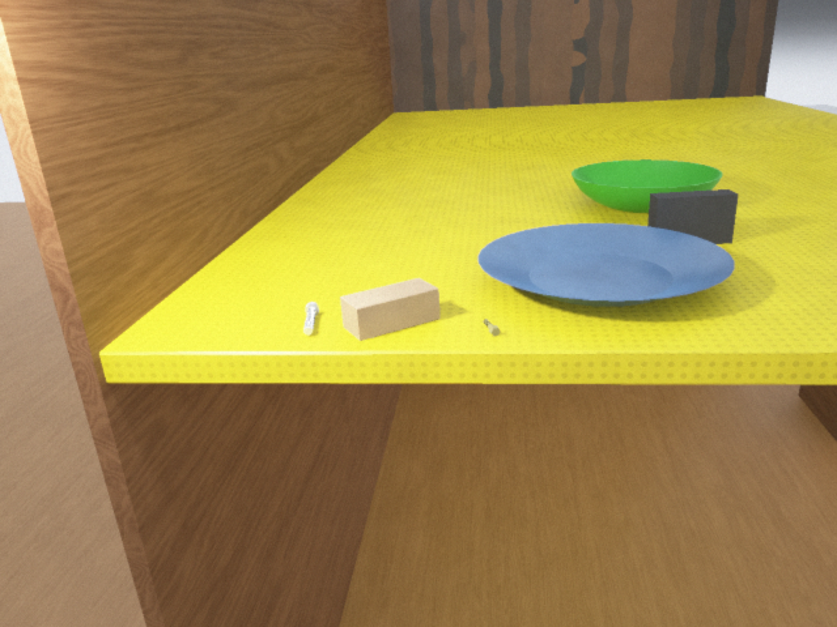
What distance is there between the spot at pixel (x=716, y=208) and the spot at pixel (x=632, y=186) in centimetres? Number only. 25.8
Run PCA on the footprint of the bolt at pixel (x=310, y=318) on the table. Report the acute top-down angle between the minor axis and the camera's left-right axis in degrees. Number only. 3
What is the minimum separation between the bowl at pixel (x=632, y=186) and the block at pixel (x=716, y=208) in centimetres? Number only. 6.7
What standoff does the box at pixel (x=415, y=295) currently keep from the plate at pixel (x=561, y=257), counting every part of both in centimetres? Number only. 6.0
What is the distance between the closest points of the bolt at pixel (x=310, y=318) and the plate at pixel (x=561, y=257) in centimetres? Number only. 15.7
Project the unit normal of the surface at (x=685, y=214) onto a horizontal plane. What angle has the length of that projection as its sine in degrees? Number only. 90
